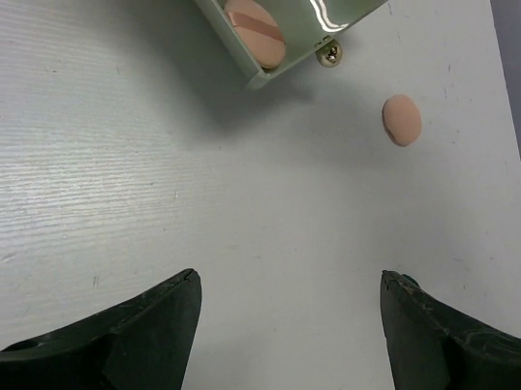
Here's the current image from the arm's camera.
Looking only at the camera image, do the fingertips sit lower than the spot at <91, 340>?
no
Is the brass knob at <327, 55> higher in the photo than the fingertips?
yes
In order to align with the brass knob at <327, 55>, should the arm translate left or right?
right
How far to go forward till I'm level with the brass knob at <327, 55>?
23.5cm
